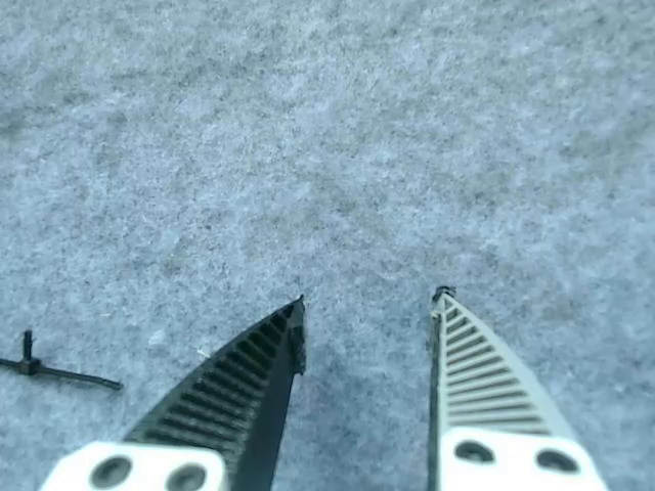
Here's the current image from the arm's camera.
Estimate the real-world distance between the spot at pixel <44, 398> and the spot at pixel <137, 321>. -> ~4.0 centimetres
Estimate the real-world distance between the spot at pixel <632, 446> and the spot at pixel <519, 151>. -> ~7.9 centimetres
Estimate the real-world distance between the spot at pixel <204, 45> and the spot at pixel <269, 274>. -> ~8.3 centimetres
how far away is the spot at pixel <519, 151> from the camera in this shot -> ~12.8 centimetres
How much distance separates the camera from the spot at pixel <137, 321>? -> ~14.6 centimetres
Estimate the camera's range to the spot at pixel <442, 193>. -> ~13.1 centimetres
Which lies at a shorter distance from the camera: the spot at pixel <204, 45> or the spot at pixel <632, 446>? -> The spot at pixel <632, 446>
